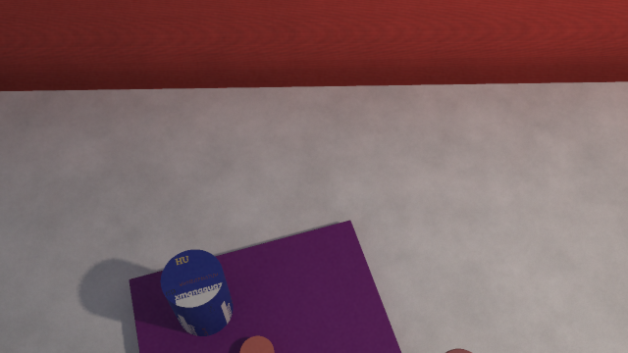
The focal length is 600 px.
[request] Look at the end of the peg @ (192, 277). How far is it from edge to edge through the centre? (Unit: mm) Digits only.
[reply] 49
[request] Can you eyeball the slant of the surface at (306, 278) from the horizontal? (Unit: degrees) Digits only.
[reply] 0
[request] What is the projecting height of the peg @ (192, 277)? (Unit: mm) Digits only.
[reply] 69
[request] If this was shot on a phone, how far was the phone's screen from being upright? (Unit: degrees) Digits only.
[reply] 57
